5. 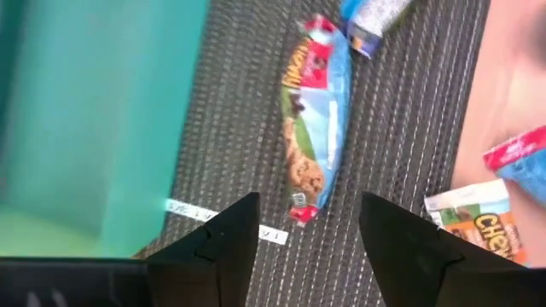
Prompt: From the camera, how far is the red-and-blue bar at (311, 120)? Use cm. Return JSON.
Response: {"answer_cm": 17.0}

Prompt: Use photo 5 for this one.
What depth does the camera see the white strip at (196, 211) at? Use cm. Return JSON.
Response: {"answer_cm": 20.7}

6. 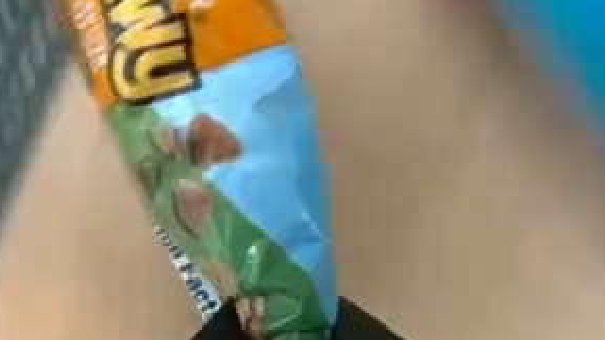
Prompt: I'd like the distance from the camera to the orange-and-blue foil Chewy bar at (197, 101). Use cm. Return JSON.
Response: {"answer_cm": 9.1}

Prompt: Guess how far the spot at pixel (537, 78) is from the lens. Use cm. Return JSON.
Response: {"answer_cm": 13.3}

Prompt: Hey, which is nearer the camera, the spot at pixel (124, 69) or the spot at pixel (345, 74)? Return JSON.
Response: {"answer": "spot at pixel (124, 69)"}

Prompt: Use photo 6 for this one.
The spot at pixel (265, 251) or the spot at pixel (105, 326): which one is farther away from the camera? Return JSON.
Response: {"answer": "spot at pixel (105, 326)"}

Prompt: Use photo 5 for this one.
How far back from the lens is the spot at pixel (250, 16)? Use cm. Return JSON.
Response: {"answer_cm": 20.2}

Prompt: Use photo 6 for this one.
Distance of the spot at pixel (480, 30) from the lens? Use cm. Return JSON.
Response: {"answer_cm": 13.1}

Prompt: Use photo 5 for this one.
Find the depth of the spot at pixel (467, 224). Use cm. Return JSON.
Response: {"answer_cm": 15.8}

